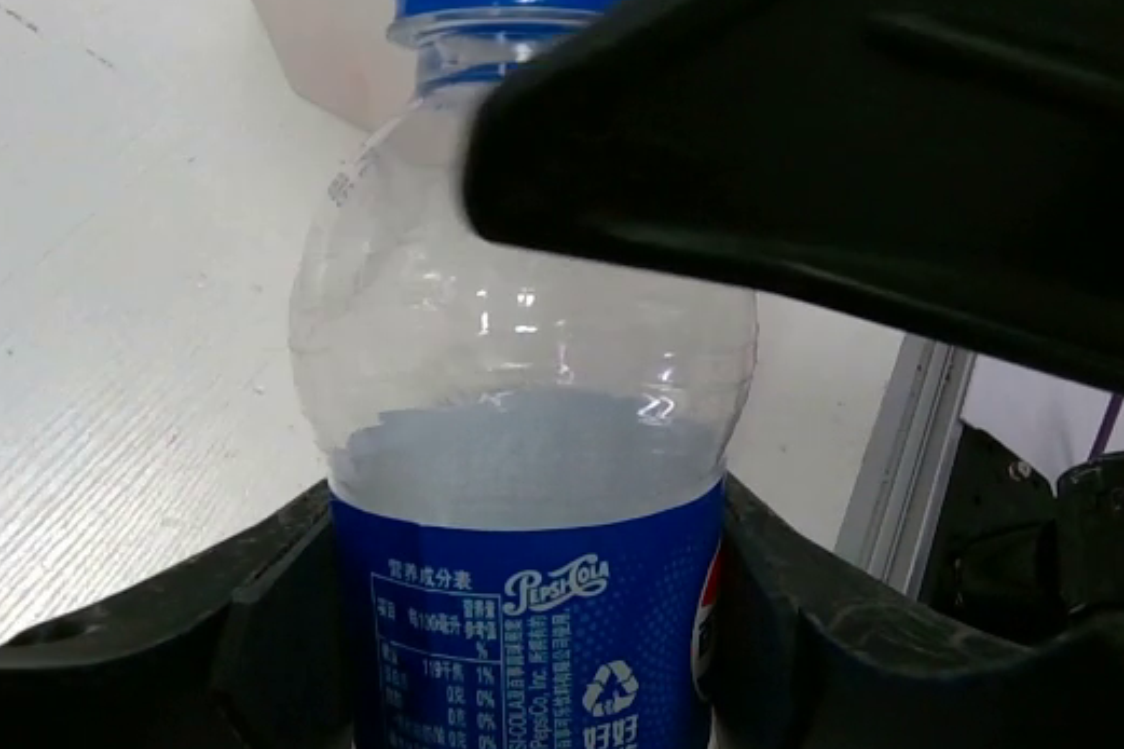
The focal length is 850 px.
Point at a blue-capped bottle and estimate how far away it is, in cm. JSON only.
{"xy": [523, 413], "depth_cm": 9.0}
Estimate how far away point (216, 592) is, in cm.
8.7
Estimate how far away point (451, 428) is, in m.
0.091
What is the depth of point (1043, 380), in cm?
57.2
